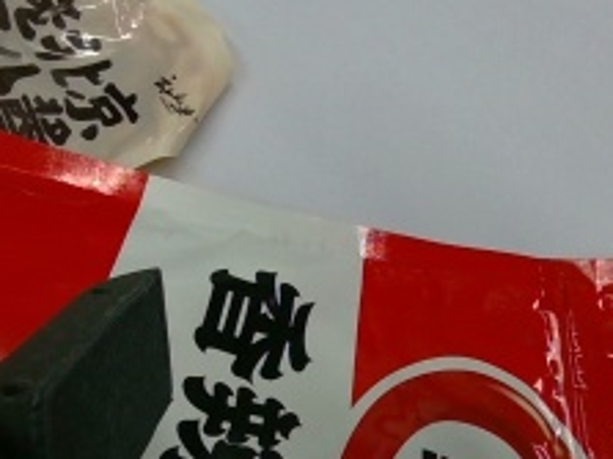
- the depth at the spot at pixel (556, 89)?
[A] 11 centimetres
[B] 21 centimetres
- B
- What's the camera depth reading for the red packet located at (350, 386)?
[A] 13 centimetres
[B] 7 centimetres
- A
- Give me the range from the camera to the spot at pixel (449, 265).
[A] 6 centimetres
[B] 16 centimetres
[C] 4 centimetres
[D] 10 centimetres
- B
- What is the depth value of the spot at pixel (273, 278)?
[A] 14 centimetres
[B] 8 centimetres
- A
